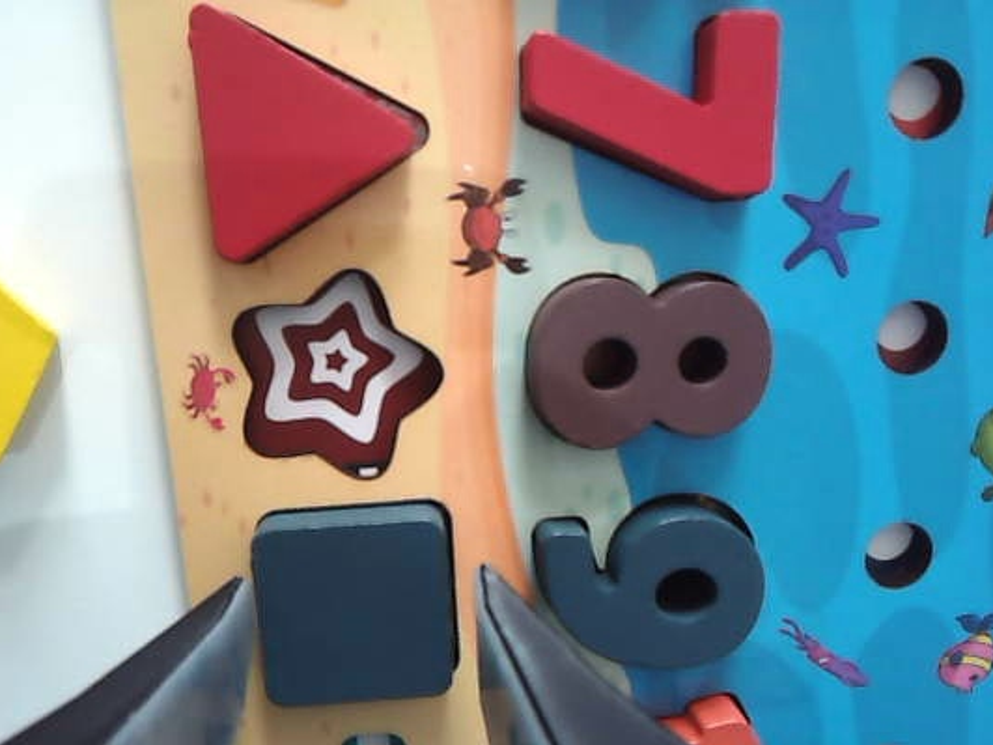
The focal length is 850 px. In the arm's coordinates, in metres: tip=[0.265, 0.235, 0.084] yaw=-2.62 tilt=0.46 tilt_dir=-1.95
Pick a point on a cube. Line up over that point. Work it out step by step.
Cube: at (355, 602)
Where the gripper would land: (361, 596)
Offset right in the picture ≈ 0.000 m
Offset up in the picture ≈ -0.001 m
Picture right, in the arm's axes = (cos(yaw), sin(yaw)) = (cos(-2.62), sin(-2.62)) = (-0.867, -0.498)
Picture up, in the arm's axes = (-sin(yaw), cos(yaw)) = (0.498, -0.867)
Move = offset right · picture right + offset up · picture up = 0.000 · (-0.867, -0.498) + (-0.001) · (0.498, -0.867) = (0.000, 0.001) m
New position = tip + move = (0.265, 0.235) + (0.000, 0.001) = (0.265, 0.236) m
Length of the move = √(0.000² + 0.001²) = 0.001 m
Lined up before the move (within 0.02 m)? 0.001 < 0.02, so yes
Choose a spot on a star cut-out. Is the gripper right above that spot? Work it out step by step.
Star cut-out: at (336, 363)
Where the gripper would land: (361, 596)
Offset right in the picture ≈ -0.002 m
Offset up in the picture ≈ 0.037 m
Picture right, in the arm's axes = (cos(yaw), sin(yaw)) = (cos(-2.62), sin(-2.62)) = (-0.867, -0.498)
Picture up, in the arm's axes = (-sin(yaw), cos(yaw)) = (0.498, -0.867)
Move = offset right · picture right + offset up · picture up = -0.002 · (-0.867, -0.498) + 0.037 · (0.498, -0.867) = (0.020, -0.031) m
New position = tip + move = (0.265, 0.235) + (0.020, -0.031) = (0.285, 0.204) m
Length of the move = √(0.020² + (-0.031)²) = 0.037 m
Lined up (within 0.02 m)? 0.037 ≥ 0.02, so no
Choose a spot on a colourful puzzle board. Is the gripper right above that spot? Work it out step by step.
Colourful puzzle board: at (168, 226)
Where the gripper would land: (361, 596)
Offset right in the picture ≈ -0.030 m
Offset up in the picture ≈ 0.056 m
Picture right, in the arm's axes = (cos(yaw), sin(yaw)) = (cos(-2.62), sin(-2.62)) = (-0.867, -0.498)
Picture up, in the arm's axes = (-sin(yaw), cos(yaw)) = (0.498, -0.867)
Move = offset right · picture right + offset up · picture up = -0.030 · (-0.867, -0.498) + 0.056 · (0.498, -0.867) = (0.054, -0.034) m
New position = tip + move = (0.265, 0.235) + (0.054, -0.034) = (0.319, 0.201) m
Length of the move = √(0.054² + (-0.034)²) = 0.064 m
Lined up (within 0.02 m)? 0.064 ≥ 0.02, so no
